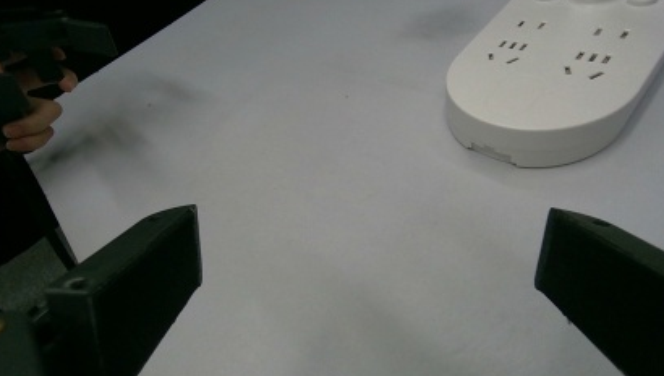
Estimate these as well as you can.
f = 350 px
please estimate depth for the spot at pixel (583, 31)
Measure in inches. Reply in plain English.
I'd estimate 8.0 inches.
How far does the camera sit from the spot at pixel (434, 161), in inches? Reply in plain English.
Looks like 8.6 inches.
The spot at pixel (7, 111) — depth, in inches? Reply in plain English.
It's 9.1 inches away.
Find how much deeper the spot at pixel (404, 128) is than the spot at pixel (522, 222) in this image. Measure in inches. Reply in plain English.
Something like 2.6 inches.
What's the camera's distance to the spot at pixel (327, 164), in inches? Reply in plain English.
Looks like 9.6 inches.
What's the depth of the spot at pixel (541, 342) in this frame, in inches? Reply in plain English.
Depth: 5.7 inches.
